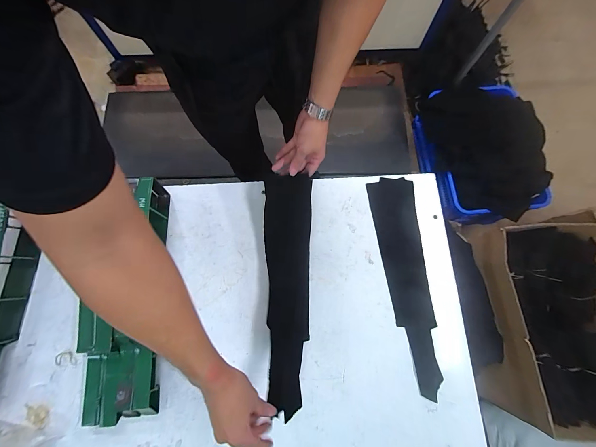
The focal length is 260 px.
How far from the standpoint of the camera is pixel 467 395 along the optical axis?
1.727 feet

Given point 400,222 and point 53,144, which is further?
point 400,222

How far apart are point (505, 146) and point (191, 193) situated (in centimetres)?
129.9

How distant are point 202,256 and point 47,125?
481 millimetres

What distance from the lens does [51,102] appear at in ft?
0.554

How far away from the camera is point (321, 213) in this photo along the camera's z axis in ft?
2.131

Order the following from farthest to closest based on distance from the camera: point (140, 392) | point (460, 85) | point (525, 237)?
point (460, 85) > point (525, 237) > point (140, 392)

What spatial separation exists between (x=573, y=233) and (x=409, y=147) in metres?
0.742

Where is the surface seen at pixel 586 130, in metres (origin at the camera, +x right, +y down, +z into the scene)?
(2.125, -0.682, 1.936)

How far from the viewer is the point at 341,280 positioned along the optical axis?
615mm

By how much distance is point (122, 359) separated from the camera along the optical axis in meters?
0.530

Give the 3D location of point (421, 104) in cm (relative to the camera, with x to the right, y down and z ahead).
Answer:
(74.6, -71.7, 159.0)

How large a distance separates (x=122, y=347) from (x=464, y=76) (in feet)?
6.396

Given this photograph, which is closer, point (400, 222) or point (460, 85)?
point (400, 222)

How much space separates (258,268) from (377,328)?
30.0 centimetres

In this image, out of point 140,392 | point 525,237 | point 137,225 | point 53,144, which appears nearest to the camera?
point 53,144

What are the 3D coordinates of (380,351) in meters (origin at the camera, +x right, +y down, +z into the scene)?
(0.178, 0.276, 0.565)

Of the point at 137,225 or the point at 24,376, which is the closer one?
the point at 137,225

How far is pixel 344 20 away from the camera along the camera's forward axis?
378mm

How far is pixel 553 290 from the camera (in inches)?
35.48

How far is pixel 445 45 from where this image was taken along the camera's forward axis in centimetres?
162.0

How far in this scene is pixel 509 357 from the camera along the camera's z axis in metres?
0.840

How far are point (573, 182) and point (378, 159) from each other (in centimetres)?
127.1
